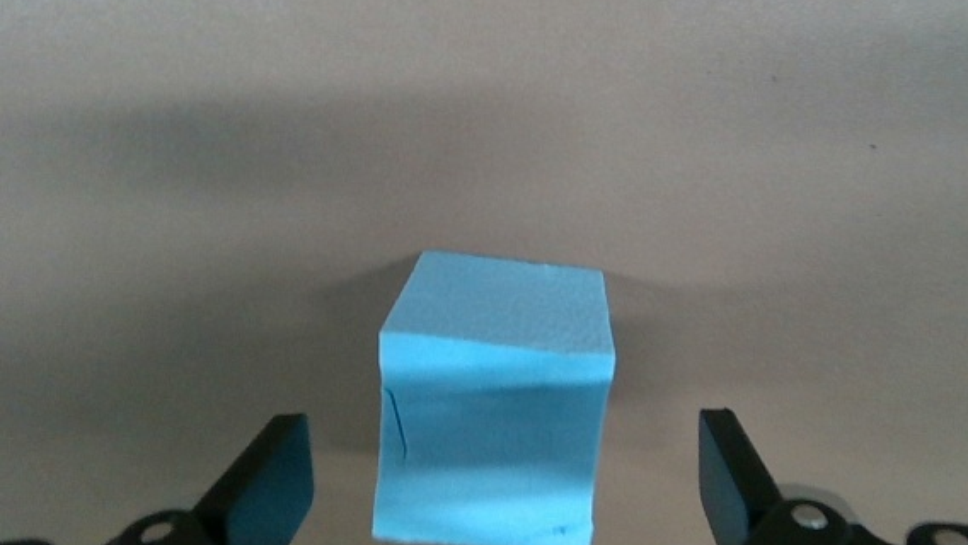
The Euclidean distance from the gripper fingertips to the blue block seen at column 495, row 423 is 0.3 cm.
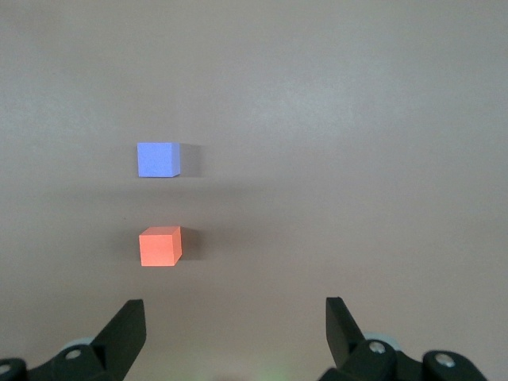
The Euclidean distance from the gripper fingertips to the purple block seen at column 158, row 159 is 42.0 cm.
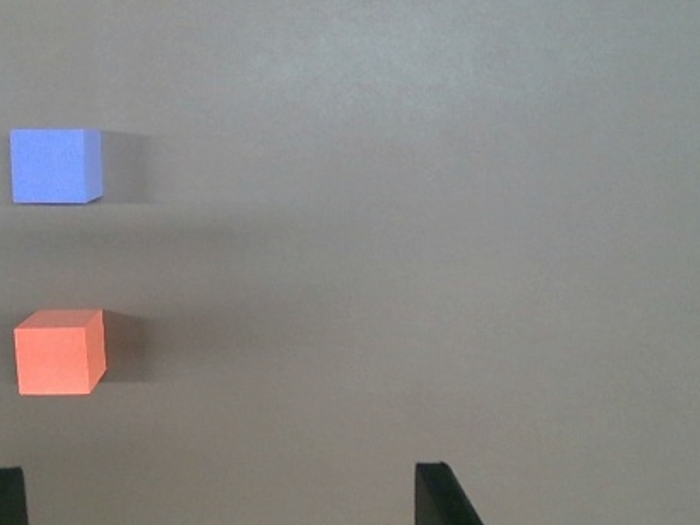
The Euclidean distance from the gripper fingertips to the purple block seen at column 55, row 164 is 41.9 cm.
